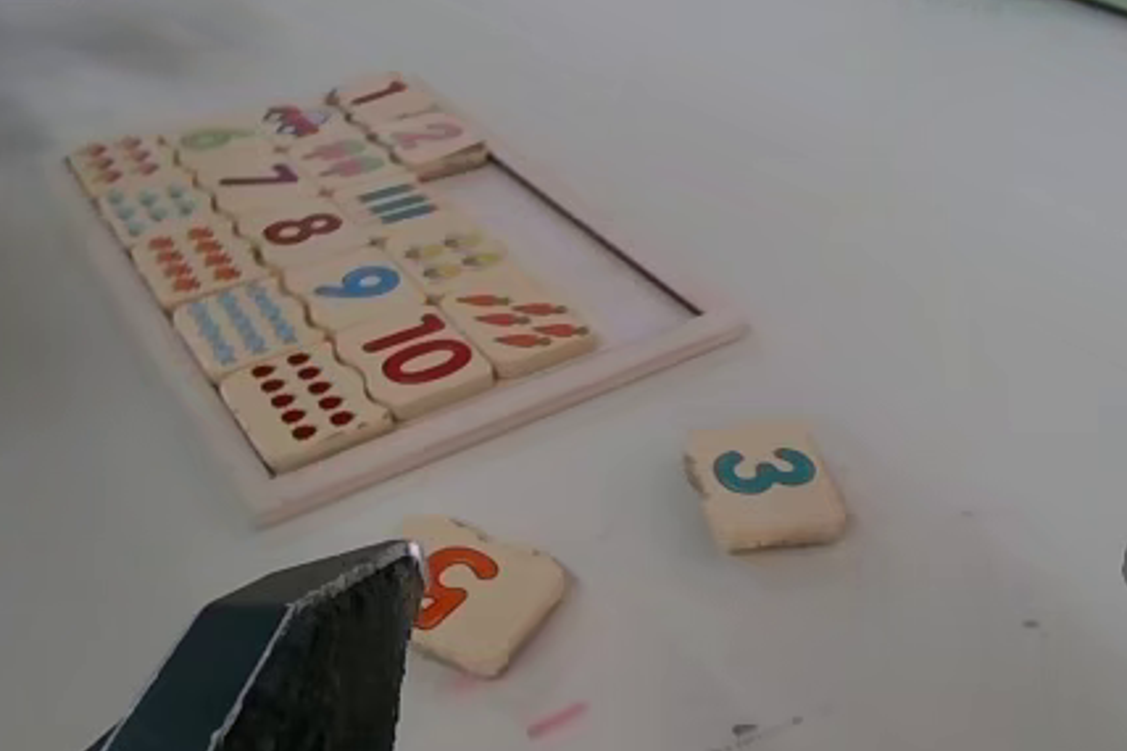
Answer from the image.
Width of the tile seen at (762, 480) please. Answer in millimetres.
Around 27 millimetres, I'd say.
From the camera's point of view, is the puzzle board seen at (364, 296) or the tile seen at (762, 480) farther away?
The puzzle board, I'd say.
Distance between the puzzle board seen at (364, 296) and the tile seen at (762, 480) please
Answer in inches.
I'd say 4.7 inches.
